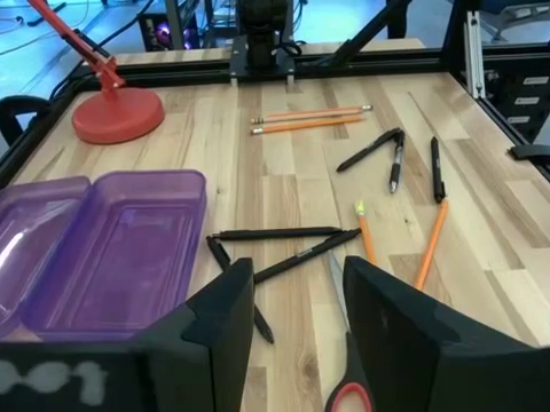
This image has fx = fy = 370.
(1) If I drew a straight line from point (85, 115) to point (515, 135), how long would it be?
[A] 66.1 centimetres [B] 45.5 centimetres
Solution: A
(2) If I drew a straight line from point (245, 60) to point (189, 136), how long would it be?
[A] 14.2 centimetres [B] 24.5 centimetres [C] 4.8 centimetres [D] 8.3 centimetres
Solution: B
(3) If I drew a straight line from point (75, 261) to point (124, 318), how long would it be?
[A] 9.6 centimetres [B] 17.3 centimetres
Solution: A
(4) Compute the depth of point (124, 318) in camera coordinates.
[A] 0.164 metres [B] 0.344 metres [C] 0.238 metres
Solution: B
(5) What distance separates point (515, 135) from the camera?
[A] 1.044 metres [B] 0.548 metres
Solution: B
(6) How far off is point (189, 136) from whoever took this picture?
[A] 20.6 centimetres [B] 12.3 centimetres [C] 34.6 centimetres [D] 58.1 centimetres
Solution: D
